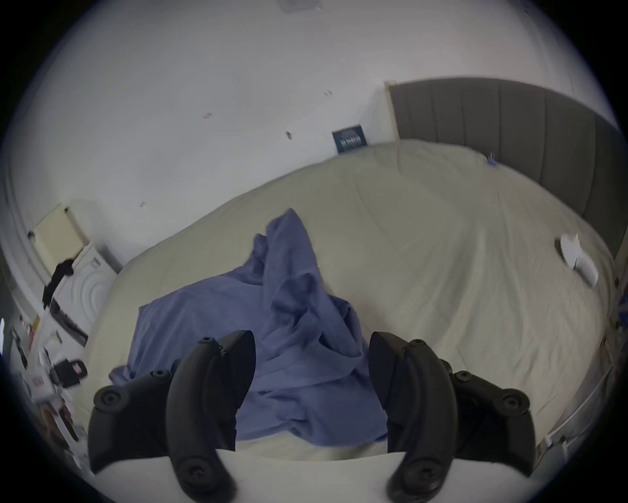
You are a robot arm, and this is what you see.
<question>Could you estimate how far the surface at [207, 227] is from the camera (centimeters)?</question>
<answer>Approximately 70.5 cm.</answer>
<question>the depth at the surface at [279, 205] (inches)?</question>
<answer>Roughly 23.1 in from the viewpoint.</answer>
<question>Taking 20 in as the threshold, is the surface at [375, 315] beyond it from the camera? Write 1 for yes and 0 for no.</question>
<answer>0</answer>
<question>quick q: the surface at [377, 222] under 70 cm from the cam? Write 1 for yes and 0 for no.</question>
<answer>1</answer>
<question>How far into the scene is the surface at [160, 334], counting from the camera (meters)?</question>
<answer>0.295 m.</answer>
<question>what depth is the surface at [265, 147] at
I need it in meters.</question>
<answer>0.837 m from the camera.</answer>
